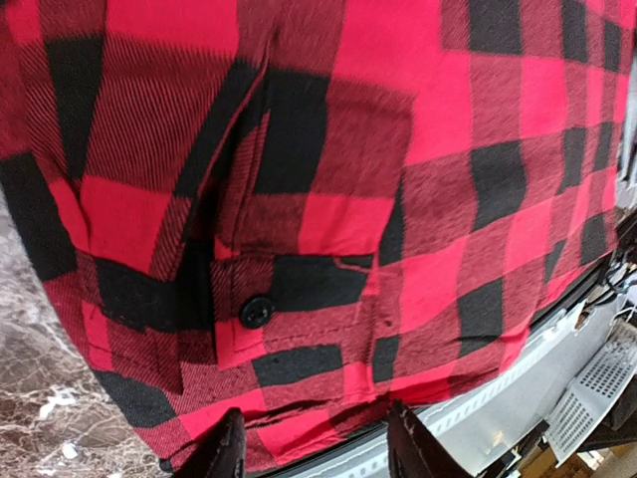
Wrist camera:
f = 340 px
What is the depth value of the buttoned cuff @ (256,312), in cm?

about 11.0 cm

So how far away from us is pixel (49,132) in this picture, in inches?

about 2.6 in

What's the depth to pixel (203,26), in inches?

about 2.7 in

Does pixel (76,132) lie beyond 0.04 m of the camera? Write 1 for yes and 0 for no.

1

